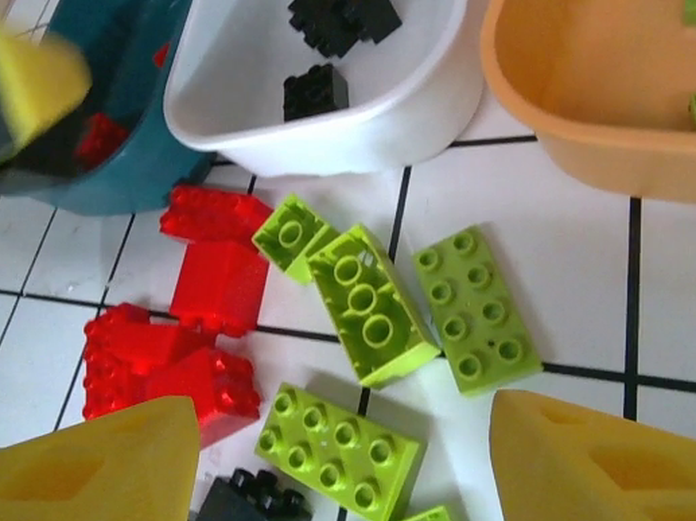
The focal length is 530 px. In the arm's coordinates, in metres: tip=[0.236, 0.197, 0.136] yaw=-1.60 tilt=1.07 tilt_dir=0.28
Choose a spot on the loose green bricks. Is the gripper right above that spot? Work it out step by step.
Loose green bricks: pixel (365, 302)
Spot straight below the gripper: (515, 475)
Gap right in the image ≈ -0.047 m
Gap up in the image ≈ 0.070 m
Image right, in the arm's axes = (cos(yaw), sin(yaw)) = (cos(-1.60), sin(-1.60)) = (-0.029, -1.000)
Image up, in the arm's axes = (-sin(yaw), cos(yaw)) = (1.000, -0.029)
Move = gap right × image right + gap up × image up = -0.047 × (-0.029, -1.000) + 0.070 × (1.000, -0.029) = (0.071, 0.045) m
New position = tip + move = (0.236, 0.197) + (0.071, 0.045) = (0.307, 0.242) m
Distance to move = √(0.071² + 0.045²) = 0.084 m
Lined up (within 0.02 m)? 0.084 ≥ 0.02, so no
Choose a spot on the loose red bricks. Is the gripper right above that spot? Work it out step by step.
Loose red bricks: pixel (187, 349)
Spot straight below the gripper: (515, 475)
Gap right in the image ≈ -0.143 m
Gap up in the image ≈ 0.063 m
Image right, in the arm's axes = (cos(yaw), sin(yaw)) = (cos(-1.60), sin(-1.60)) = (-0.029, -1.000)
Image up, in the arm's axes = (-sin(yaw), cos(yaw)) = (1.000, -0.029)
Move = gap right × image right + gap up × image up = -0.143 × (-0.029, -1.000) + 0.063 × (1.000, -0.029) = (0.067, 0.141) m
New position = tip + move = (0.236, 0.197) + (0.067, 0.141) = (0.303, 0.338) m
Distance to move = √(0.067² + 0.141²) = 0.156 m
Lined up (within 0.02 m)? 0.156 ≥ 0.02, so no
